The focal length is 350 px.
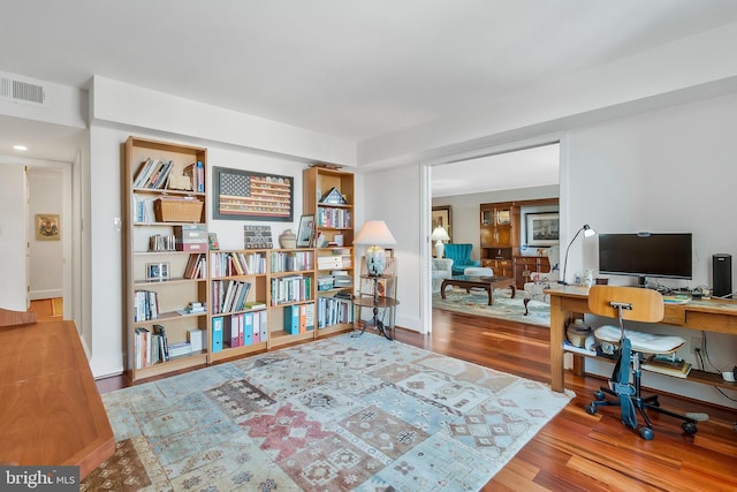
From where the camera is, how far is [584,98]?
2699 millimetres

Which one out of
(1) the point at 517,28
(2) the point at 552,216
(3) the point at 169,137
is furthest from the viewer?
(2) the point at 552,216

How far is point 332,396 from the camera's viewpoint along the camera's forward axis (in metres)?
2.57

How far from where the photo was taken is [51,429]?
0.74 meters

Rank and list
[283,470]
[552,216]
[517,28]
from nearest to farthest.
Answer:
[283,470] → [517,28] → [552,216]

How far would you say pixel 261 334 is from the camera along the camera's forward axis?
3.70 m

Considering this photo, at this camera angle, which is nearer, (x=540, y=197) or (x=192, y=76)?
(x=192, y=76)

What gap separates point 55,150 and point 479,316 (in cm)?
554

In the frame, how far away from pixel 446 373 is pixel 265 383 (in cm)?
150

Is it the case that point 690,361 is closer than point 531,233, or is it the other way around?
point 690,361

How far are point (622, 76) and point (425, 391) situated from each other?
269 centimetres

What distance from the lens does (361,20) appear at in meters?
2.06

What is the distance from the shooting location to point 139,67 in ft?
8.53

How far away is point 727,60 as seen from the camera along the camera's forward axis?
2.14 metres

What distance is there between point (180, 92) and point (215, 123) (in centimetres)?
39

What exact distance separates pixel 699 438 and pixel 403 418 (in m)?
1.73

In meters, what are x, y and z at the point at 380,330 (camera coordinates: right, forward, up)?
(0.14, 4.21, -1.00)

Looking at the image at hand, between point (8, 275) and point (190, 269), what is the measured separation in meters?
3.50

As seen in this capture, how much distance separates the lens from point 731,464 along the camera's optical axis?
1835 mm

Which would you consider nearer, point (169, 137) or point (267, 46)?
point (267, 46)

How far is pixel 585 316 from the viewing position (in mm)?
3010

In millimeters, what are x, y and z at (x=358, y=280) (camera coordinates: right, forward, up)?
(-137, 4922, -482)

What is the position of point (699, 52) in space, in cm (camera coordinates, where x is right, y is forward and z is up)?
(209, 223, 122)
